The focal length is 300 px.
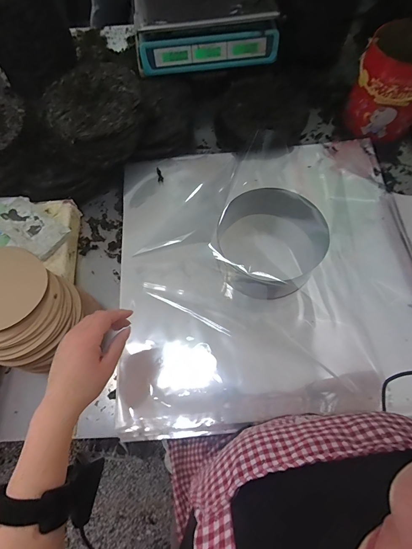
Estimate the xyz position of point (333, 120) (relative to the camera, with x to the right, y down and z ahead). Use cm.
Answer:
(33.6, -40.5, 79.9)

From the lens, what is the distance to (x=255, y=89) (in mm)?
727

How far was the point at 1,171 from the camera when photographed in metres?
0.618

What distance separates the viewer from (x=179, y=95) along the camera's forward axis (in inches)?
29.03

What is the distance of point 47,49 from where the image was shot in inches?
31.37

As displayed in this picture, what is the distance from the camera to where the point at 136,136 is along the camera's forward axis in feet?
2.105

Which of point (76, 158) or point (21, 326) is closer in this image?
point (21, 326)

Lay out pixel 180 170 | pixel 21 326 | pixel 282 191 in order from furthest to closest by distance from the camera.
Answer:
1. pixel 180 170
2. pixel 282 191
3. pixel 21 326

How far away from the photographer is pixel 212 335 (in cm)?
56.6

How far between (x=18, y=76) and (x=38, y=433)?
89.8 cm

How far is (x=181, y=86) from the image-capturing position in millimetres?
750

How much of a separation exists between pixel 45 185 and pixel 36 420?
0.495 metres

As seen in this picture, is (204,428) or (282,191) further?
(282,191)

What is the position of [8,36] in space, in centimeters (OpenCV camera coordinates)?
(-45.6, -55.0, 70.3)

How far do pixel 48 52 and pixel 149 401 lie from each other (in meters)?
0.910

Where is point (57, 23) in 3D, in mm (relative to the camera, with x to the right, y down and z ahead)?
(-383, -648, 786)

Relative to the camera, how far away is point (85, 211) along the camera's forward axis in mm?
696

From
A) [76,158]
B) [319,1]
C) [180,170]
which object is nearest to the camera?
[76,158]

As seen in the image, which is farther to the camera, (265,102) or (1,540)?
(265,102)

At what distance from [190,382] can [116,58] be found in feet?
3.097

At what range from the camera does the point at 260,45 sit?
0.737 metres

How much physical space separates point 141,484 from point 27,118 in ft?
3.853

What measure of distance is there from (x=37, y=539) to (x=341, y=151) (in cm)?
84.9
